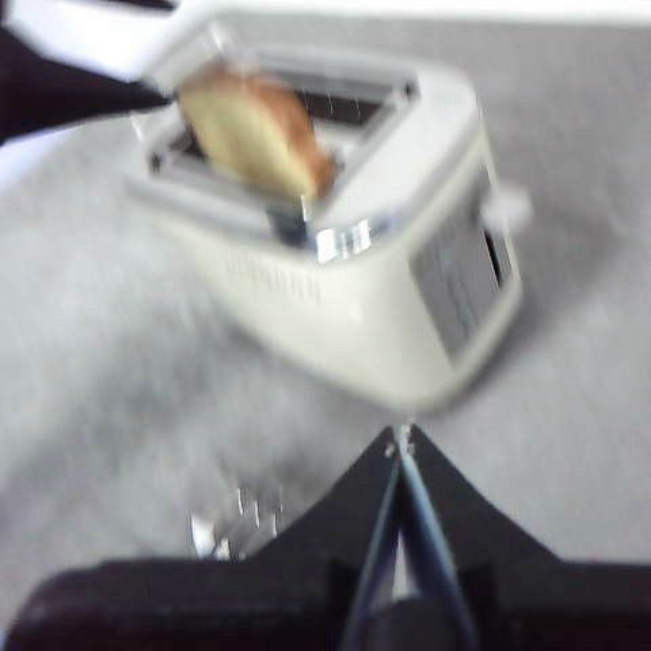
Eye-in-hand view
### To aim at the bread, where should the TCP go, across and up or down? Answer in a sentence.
8.6 cm to the left and 5.1 cm up should do it.

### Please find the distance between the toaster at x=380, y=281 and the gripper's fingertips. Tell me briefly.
My estimate: 21.2 cm.

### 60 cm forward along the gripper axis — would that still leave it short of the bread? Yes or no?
No.

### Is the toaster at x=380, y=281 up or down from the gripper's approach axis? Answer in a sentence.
In gripper coordinates, pointing straight at the toaster at x=380, y=281 requires the gripper to move down.

